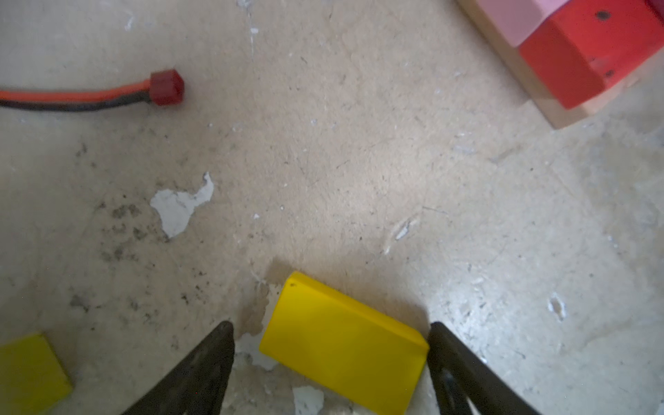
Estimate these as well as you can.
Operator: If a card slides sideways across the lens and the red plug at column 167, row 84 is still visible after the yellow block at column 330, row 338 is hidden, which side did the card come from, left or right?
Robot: right
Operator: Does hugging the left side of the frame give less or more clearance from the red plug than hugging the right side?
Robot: less
